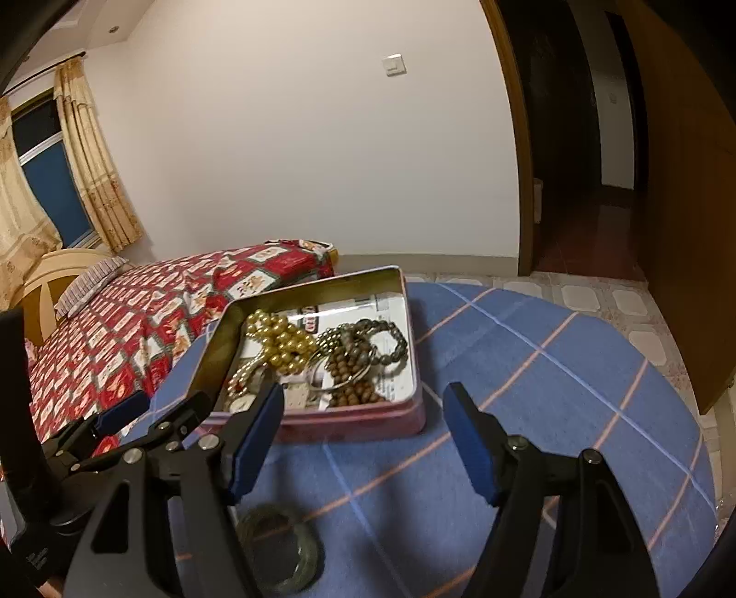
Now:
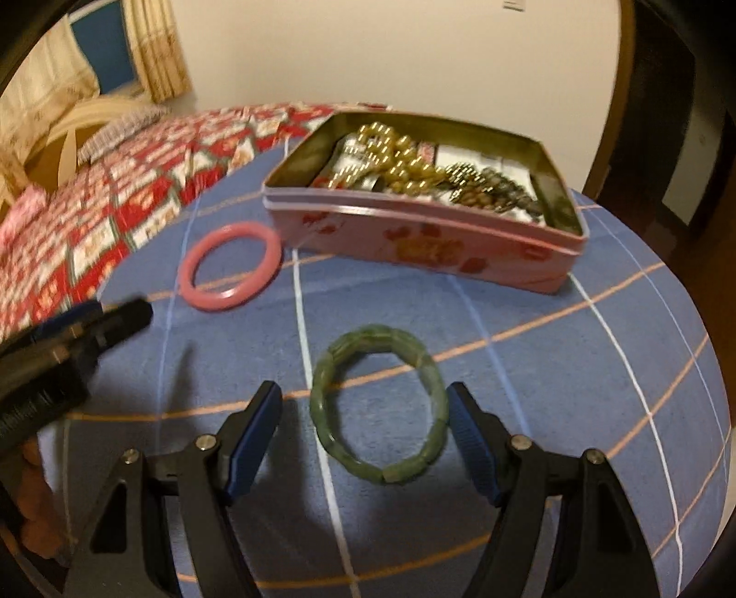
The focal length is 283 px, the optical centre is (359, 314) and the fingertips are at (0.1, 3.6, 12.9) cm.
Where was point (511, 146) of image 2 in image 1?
[381, 279]
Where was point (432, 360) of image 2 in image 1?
[305, 520]
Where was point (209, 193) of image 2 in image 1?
[162, 387]
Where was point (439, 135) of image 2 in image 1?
[318, 294]
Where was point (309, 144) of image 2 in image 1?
[220, 334]
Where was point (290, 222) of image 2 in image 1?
[209, 429]
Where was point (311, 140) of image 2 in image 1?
[220, 330]
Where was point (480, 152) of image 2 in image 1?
[353, 297]
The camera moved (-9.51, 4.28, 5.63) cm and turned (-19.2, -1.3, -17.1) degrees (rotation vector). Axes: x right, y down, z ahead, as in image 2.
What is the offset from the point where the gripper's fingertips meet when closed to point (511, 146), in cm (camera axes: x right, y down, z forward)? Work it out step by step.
In image 1: (381, 279)
Lens distortion: too large to triangulate
Estimated depth ≈ 20.1 cm
Right of the camera ≈ 14.3 cm
Down from the camera ≈ -15.7 cm
From the fingertips = (right, down, depth) - fingertips = (14.3, -15.7, 20.1) - (0.1, 3.6, 12.9) = (14.2, -19.3, 7.2) cm
Between the fingers? no
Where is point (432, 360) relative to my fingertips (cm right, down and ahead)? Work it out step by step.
In image 1: (305, 520)
Lens distortion: too large to triangulate
Estimated depth ≈ 11.8 cm
Right of the camera = (x - centre x) · depth / focal length = (432 - 359) · 11.8 / 283 = 3.0 cm
Down from the camera = (y - centre y) · depth / focal length = (360 - 314) · 11.8 / 283 = 1.9 cm
From the fingertips = (right, down, depth) - fingertips = (3.0, 1.9, 11.8) - (0.1, 3.6, 12.9) = (2.9, -1.7, -1.1) cm
Between the fingers? no
